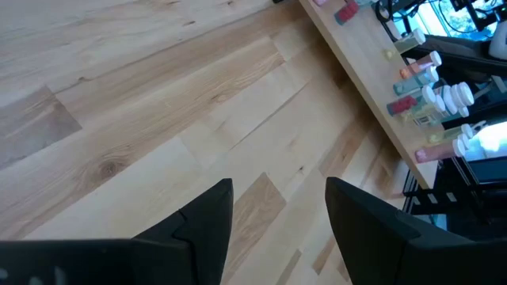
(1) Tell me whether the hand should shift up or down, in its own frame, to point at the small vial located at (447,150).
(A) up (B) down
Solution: B
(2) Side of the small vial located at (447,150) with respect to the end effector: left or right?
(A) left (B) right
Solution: B
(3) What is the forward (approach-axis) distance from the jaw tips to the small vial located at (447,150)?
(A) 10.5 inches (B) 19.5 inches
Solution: A
